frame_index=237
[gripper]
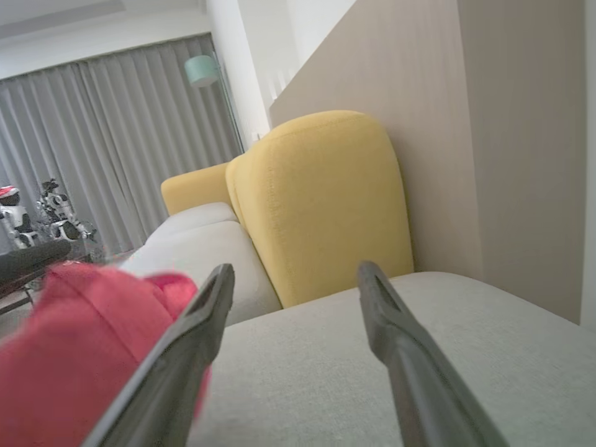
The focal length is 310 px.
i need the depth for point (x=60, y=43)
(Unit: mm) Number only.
3098
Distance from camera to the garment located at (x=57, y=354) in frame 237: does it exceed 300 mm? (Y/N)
N
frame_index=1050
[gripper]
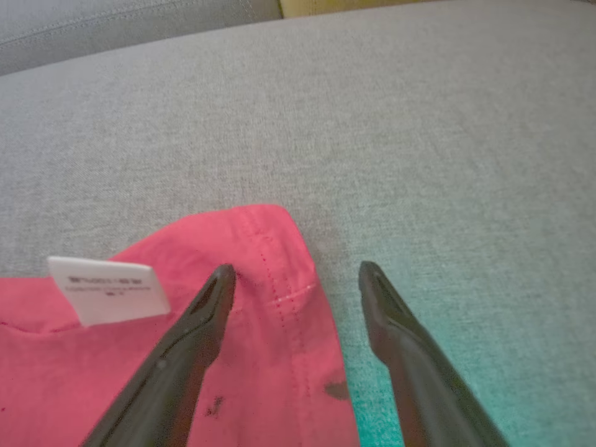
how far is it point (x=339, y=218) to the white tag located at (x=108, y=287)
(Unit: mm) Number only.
88
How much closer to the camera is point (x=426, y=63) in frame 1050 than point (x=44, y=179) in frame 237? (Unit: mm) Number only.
3054
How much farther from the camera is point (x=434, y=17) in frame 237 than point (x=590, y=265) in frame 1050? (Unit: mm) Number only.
375
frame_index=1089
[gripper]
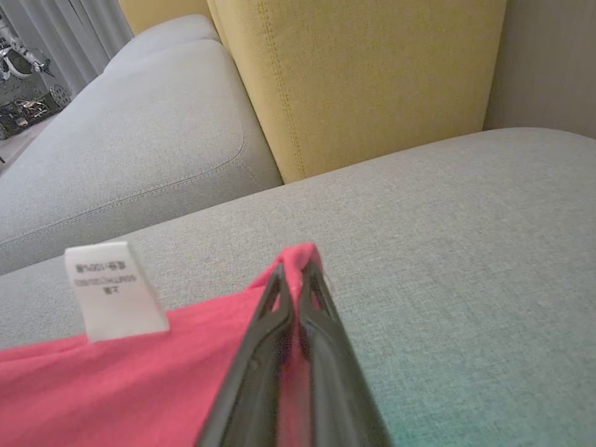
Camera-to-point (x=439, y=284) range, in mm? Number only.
175
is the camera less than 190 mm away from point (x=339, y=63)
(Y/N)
N
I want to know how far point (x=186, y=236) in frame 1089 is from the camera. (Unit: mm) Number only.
271
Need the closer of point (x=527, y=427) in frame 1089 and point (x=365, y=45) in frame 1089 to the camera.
point (x=527, y=427) in frame 1089
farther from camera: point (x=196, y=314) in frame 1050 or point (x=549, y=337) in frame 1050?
point (x=549, y=337) in frame 1050
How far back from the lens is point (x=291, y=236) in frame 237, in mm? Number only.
606
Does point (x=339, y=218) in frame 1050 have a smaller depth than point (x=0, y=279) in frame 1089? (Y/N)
Y
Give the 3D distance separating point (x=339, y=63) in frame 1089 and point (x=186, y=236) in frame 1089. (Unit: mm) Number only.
248
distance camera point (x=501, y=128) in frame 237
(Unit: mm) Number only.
494
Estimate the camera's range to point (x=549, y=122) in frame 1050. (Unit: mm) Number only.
158
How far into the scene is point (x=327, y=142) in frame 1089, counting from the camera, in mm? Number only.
407
